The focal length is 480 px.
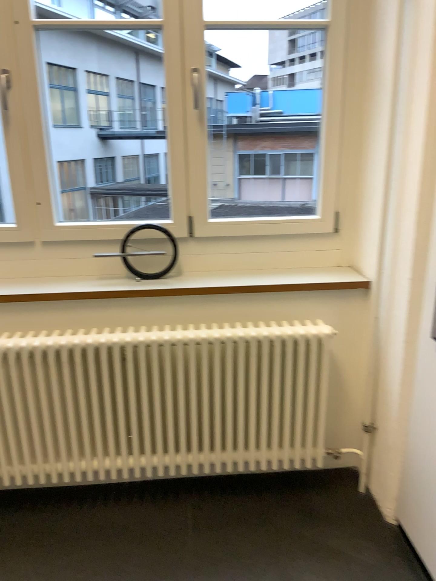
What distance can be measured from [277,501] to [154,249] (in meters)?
1.14

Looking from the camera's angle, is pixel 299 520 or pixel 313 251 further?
pixel 313 251

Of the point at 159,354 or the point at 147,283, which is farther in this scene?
the point at 147,283

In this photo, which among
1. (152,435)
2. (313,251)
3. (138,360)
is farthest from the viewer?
(313,251)

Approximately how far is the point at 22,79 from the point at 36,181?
0.37 meters

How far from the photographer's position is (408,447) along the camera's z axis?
5.41 feet

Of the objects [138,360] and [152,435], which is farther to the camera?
[152,435]

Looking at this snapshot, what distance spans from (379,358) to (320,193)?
729 mm

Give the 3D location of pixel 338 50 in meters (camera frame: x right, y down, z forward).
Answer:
(0.47, -0.91, 1.87)

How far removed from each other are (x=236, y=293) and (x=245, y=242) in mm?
241

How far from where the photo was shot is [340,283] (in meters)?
1.84

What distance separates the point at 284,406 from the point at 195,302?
55 centimetres

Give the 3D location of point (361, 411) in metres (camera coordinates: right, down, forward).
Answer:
(0.58, 0.51, 1.96)

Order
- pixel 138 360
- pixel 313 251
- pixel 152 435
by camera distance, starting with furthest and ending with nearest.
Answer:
pixel 313 251, pixel 152 435, pixel 138 360

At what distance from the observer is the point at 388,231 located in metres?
1.74

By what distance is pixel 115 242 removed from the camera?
79.1 inches

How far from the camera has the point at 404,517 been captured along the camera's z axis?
167 centimetres

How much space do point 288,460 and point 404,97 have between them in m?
1.38

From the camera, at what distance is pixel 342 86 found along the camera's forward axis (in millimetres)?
1892

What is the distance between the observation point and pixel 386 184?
1.79 m

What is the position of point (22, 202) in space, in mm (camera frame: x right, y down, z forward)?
(-764, -323, 1897)

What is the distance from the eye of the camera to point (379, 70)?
5.61 feet

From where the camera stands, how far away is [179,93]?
1844 mm
